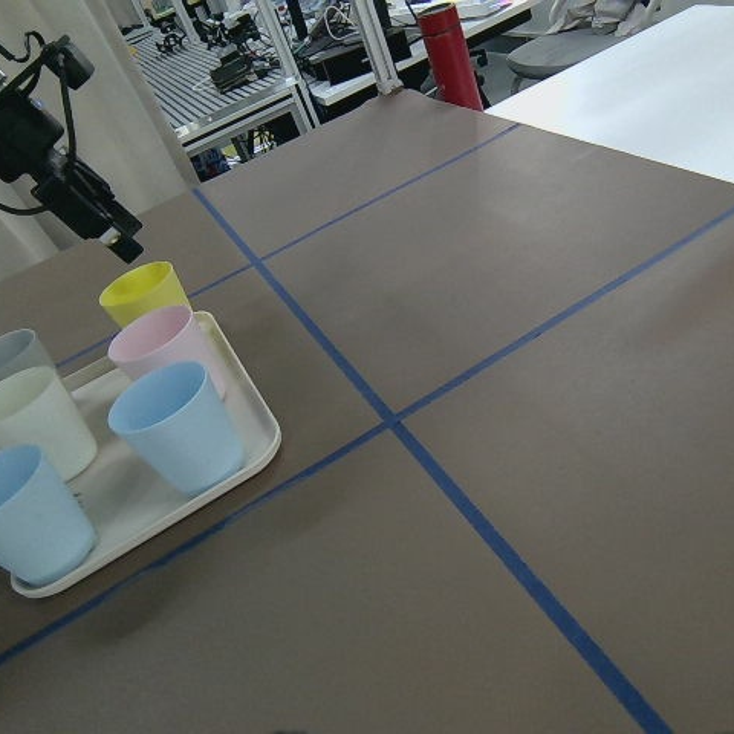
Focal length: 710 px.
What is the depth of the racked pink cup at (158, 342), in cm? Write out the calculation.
True size ≈ 8.2 cm
Edge pixels: (118, 334), (214, 354)
Apparent size = √((214 − 118)² + (354 − 334)²) = 98 px
Depth = focal length × true size / apparent size = 710 × 8.2 / 98 = 59.4 cm
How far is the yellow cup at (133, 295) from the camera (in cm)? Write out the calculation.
True size ≈ 7.6 cm
Edge pixels: (100, 306), (179, 281)
Apparent size = √((179 − 100)² + (306 − 281)²) = 83 px
Depth = focal length × true size / apparent size = 710 × 7.6 / 83 = 65.0 cm
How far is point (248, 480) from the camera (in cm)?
54.2
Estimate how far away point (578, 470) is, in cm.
45.1
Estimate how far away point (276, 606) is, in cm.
44.0
